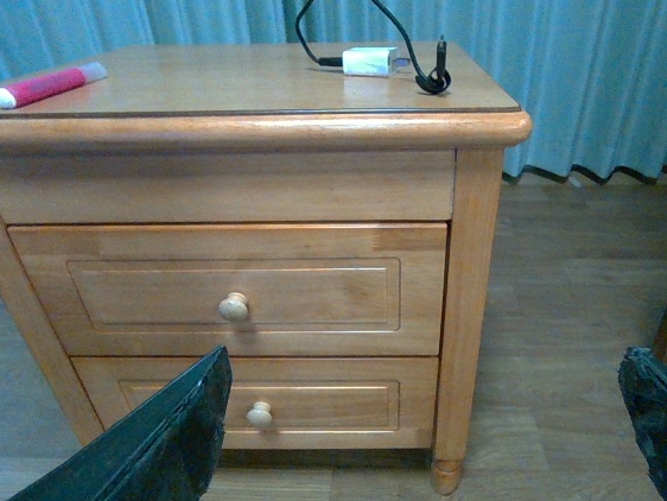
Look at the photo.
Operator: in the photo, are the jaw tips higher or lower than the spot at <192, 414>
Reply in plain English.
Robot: In the photo, the jaw tips appear higher than the spot at <192, 414>.
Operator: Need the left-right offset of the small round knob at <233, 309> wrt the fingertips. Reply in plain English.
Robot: The horizontal offset in the image from the tool tip to the small round knob at <233, 309> is 13.4 centimetres left.
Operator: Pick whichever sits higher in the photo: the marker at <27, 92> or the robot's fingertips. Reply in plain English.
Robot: The marker at <27, 92> is higher in the photo.
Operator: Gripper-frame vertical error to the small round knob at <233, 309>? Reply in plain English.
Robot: In the end effector's frame, the vertical correction needed to align with the small round knob at <233, 309> is 17.8 centimetres down.
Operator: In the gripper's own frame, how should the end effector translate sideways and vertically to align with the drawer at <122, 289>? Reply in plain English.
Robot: To center the drawer at <122, 289> on the tool axis, the gripper moves 23.9 centimetres left and 17.1 centimetres down.
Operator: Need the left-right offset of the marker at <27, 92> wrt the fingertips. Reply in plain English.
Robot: The horizontal offset in the image from the tool tip to the marker at <27, 92> is 28.3 centimetres left.
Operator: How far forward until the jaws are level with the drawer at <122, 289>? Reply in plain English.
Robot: Along the tool axis, the drawer at <122, 289> sits beyond the tool tip by 27.3 centimetres.
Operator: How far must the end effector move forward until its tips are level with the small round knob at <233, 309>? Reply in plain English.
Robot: In the gripper's forward direction, the gap from the tips to the small round knob at <233, 309> measures 25.4 centimetres.
